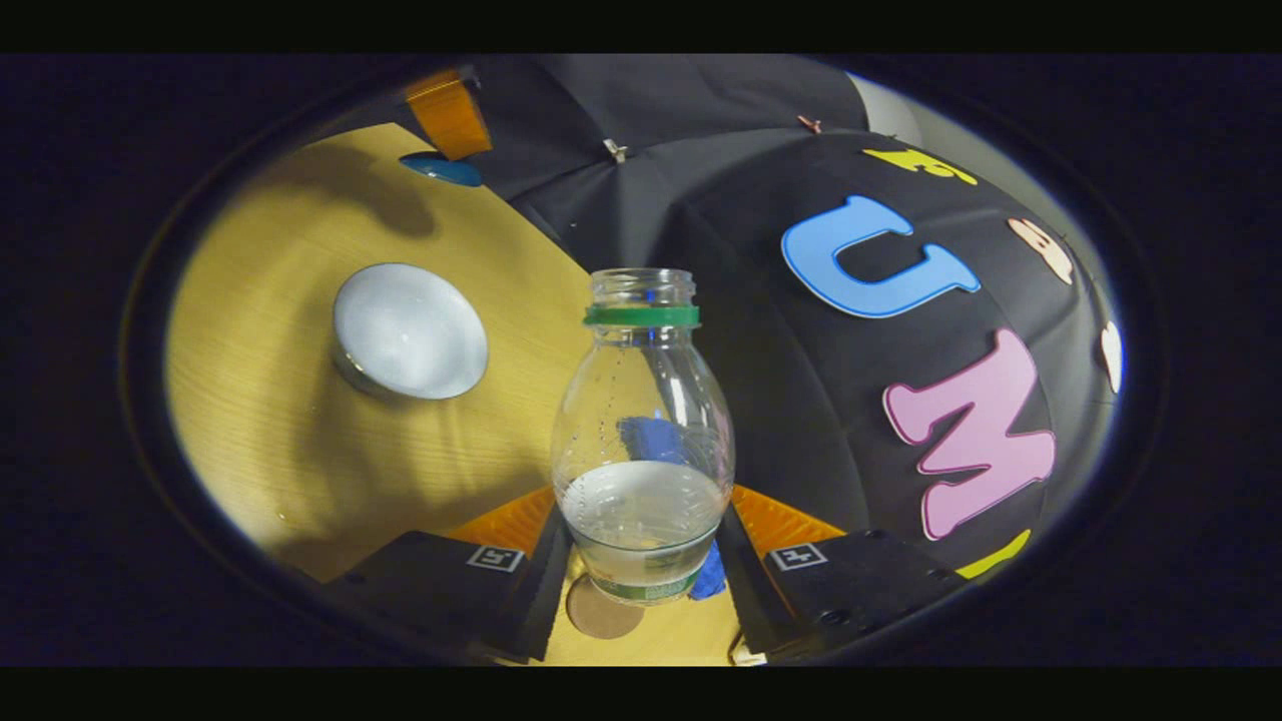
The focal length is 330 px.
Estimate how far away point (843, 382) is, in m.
0.488
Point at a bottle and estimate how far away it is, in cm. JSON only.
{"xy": [643, 434], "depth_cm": 9.3}
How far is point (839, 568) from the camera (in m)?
0.063
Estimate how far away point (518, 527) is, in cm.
10.0
